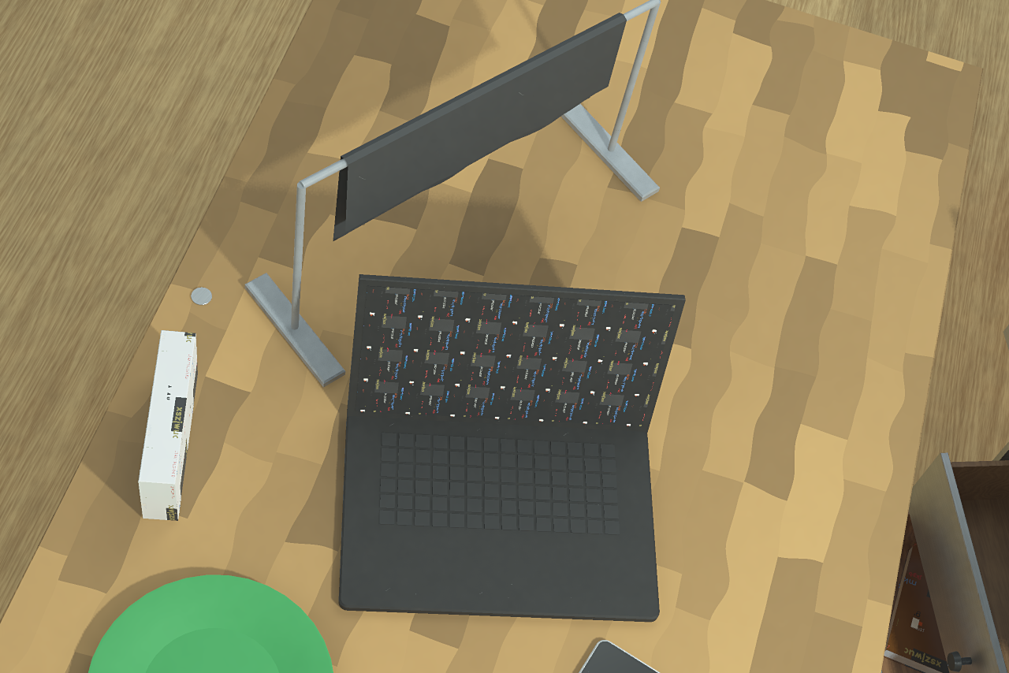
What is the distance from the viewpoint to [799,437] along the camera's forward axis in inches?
73.77

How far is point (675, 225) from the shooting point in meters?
2.011

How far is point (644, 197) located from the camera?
2017 millimetres

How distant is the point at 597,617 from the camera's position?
171.1 cm

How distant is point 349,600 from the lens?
1680mm

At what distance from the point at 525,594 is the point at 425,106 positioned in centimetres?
67.6

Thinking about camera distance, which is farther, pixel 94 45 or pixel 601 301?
pixel 94 45

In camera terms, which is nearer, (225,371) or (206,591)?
(206,591)

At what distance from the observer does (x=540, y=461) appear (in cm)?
179.6

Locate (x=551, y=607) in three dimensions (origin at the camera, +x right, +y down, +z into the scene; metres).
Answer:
(0.050, 0.287, 1.708)

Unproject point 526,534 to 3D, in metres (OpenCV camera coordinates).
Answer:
(0.024, 0.215, 1.748)

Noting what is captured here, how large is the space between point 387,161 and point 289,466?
35.5 centimetres

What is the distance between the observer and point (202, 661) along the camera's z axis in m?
1.633

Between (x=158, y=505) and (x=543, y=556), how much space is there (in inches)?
16.24

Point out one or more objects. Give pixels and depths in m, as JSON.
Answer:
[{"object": "box", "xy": [169, 425], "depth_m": 1.671}, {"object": "coin", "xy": [201, 296], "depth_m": 1.861}]

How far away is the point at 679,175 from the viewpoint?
205.4 centimetres

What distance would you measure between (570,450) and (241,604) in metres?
0.404

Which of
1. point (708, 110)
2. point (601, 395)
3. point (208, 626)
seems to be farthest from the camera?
point (708, 110)
